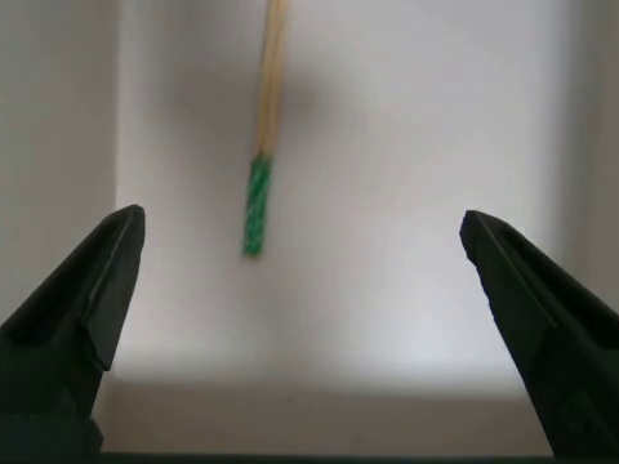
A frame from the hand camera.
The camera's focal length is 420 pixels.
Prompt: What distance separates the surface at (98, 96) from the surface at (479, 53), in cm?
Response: 25.4 cm

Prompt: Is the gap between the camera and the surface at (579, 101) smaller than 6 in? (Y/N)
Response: N

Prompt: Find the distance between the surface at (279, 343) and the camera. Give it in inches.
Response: 12.3 in

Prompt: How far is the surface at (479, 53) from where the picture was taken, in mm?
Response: 299 mm

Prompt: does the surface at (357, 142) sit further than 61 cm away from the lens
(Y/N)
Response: N

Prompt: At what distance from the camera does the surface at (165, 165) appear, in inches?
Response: 11.5 in

